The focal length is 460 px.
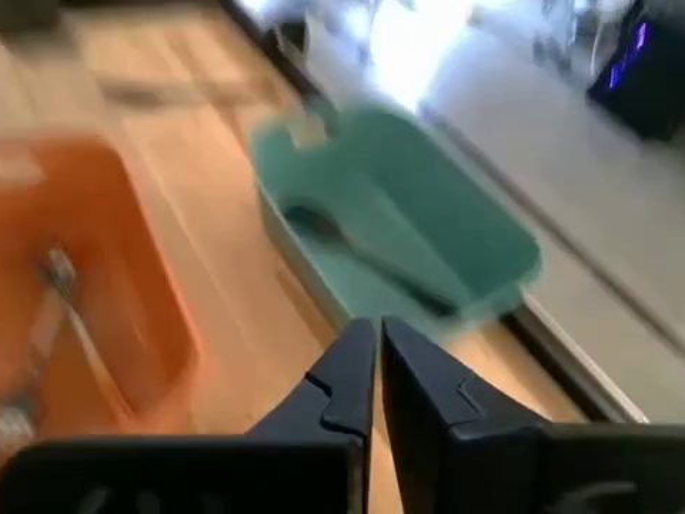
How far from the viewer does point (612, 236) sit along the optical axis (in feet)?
6.193

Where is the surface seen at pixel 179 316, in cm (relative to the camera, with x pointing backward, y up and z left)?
(-23.6, -3.1, 8.4)

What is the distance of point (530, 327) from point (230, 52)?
439 mm

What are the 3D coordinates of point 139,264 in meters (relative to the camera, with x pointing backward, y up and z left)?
(-0.295, -0.005, 0.131)

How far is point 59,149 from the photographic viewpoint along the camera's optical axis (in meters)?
0.290

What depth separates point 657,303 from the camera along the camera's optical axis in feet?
5.587

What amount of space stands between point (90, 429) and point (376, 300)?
205mm

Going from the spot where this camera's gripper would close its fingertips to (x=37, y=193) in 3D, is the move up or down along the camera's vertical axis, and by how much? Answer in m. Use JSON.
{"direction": "up", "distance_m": 0.060}

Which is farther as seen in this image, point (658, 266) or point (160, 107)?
point (658, 266)

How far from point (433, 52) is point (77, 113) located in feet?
8.173

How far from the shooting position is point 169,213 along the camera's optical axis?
37.0 centimetres

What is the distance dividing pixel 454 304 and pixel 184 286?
0.205 meters

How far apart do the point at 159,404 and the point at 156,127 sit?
0.273 metres

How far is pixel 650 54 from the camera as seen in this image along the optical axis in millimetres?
2266

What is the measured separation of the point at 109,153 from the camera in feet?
0.971

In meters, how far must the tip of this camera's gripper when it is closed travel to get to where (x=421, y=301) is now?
0.261

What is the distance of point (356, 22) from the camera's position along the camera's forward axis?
261.1cm

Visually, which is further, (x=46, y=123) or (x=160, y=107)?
(x=160, y=107)

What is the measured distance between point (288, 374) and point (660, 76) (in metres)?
2.680

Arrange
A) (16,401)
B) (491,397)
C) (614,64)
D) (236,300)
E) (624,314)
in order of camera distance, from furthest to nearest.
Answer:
(614,64)
(624,314)
(236,300)
(16,401)
(491,397)

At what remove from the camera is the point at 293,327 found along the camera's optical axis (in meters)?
0.330

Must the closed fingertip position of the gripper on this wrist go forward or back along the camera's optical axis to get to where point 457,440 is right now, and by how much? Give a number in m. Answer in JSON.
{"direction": "back", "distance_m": 0.052}

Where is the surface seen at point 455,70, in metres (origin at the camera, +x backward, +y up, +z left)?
(-2.480, 0.992, -0.603)

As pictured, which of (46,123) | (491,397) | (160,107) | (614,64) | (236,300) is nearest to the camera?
(491,397)

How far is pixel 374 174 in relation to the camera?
423 millimetres

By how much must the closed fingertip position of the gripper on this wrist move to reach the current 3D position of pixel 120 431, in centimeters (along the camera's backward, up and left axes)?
(-14.6, -7.9, 13.3)

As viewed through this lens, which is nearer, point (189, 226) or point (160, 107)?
point (189, 226)
